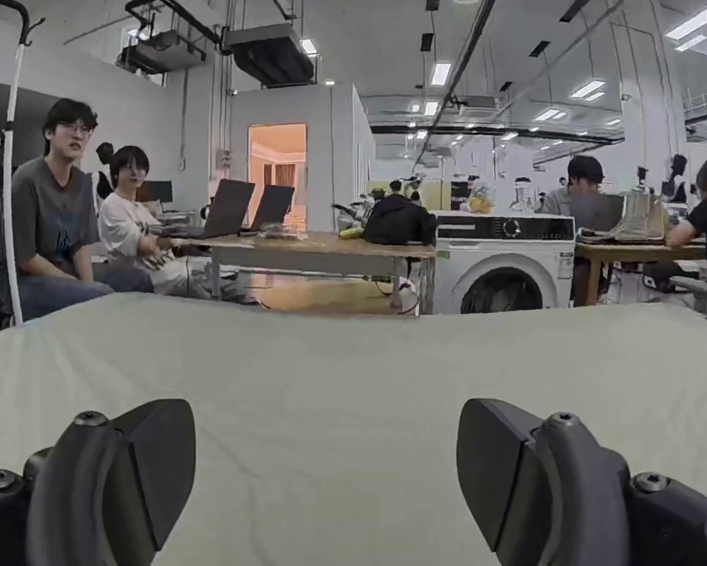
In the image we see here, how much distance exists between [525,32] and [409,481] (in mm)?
8482

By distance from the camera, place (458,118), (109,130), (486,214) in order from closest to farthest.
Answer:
(486,214) < (109,130) < (458,118)

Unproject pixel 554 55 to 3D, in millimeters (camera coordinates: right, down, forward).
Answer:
(4561, -4768, 5996)

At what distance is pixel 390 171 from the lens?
7.571 m

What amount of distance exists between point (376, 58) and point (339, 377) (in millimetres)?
7531

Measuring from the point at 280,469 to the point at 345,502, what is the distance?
0.286 ft

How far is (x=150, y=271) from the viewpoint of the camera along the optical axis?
1585 millimetres

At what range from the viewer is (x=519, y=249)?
128.5 cm

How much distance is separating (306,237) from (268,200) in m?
0.303

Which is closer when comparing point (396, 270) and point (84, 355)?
point (84, 355)

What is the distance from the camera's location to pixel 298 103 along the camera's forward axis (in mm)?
5729

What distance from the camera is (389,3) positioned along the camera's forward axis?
5340mm

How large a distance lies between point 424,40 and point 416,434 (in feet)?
25.338

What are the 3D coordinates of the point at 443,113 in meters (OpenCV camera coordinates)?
(2.059, -3.658, 7.153)

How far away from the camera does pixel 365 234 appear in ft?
4.456

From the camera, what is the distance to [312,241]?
1.267 meters

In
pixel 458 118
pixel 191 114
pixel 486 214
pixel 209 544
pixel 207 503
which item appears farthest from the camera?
pixel 458 118

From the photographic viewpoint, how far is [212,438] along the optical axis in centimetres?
40.9

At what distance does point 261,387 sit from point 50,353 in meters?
0.448

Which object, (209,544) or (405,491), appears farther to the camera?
(405,491)

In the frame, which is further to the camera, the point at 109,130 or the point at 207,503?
the point at 109,130

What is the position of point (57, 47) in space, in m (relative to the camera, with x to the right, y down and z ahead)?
(-3.664, -2.844, 2.727)

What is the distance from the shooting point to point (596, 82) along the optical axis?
211.06 inches
